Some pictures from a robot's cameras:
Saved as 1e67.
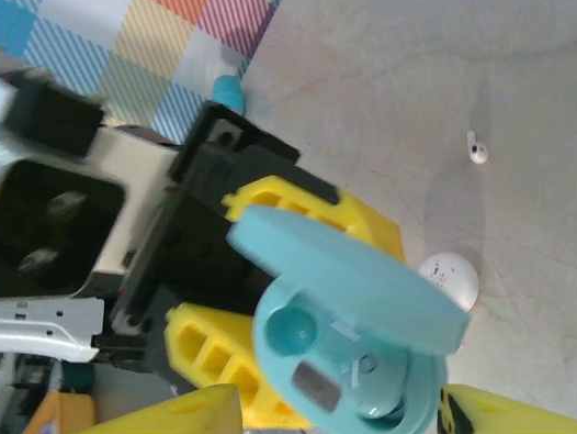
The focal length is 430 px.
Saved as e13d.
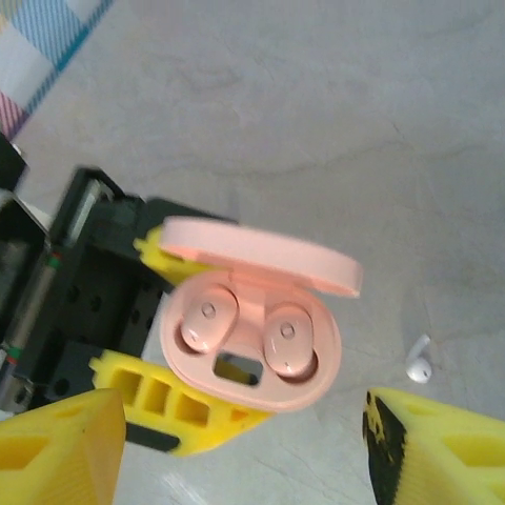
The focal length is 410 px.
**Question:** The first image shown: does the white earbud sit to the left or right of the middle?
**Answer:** right

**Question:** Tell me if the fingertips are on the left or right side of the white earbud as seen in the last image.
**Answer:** left

